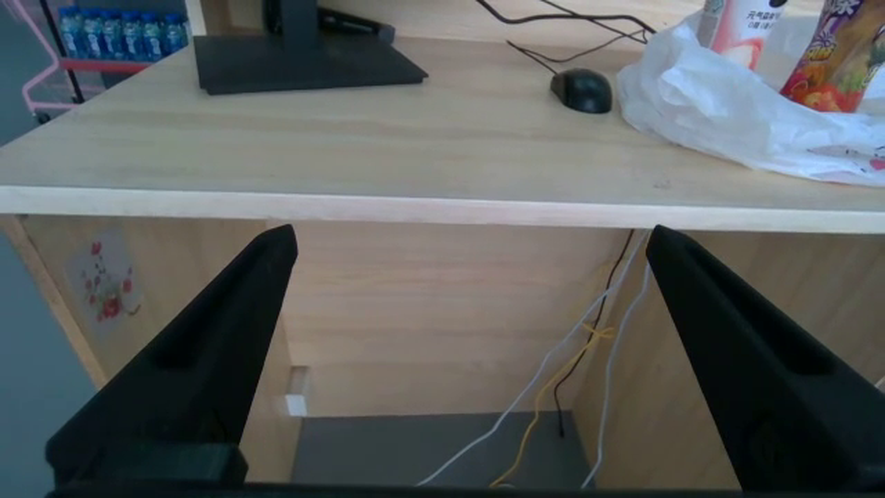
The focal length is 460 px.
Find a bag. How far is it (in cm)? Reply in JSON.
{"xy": [699, 101], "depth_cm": 33.3}
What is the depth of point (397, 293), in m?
0.940
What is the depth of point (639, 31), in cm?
68.4
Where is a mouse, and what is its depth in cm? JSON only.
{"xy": [578, 85], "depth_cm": 45.9}
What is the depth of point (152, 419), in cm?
7.0
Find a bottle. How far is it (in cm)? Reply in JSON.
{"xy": [844, 57], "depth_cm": 37.5}
